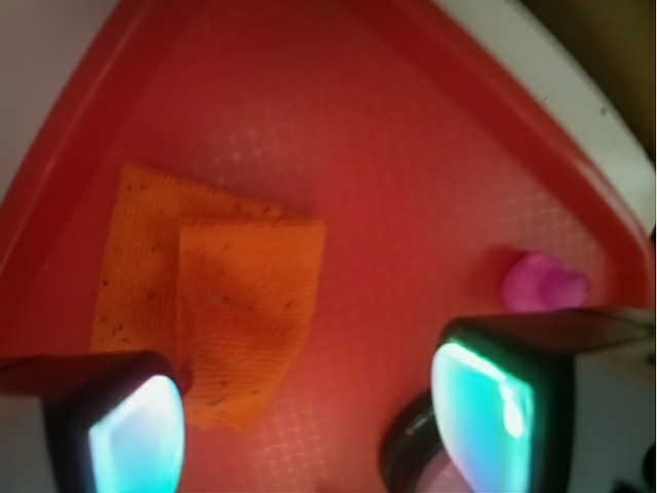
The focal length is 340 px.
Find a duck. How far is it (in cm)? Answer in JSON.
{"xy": [545, 282], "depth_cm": 14.0}
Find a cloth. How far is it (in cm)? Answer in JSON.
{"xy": [216, 309], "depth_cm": 12.1}
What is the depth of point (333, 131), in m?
0.126
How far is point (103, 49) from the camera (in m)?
0.094
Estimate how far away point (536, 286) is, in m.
0.141
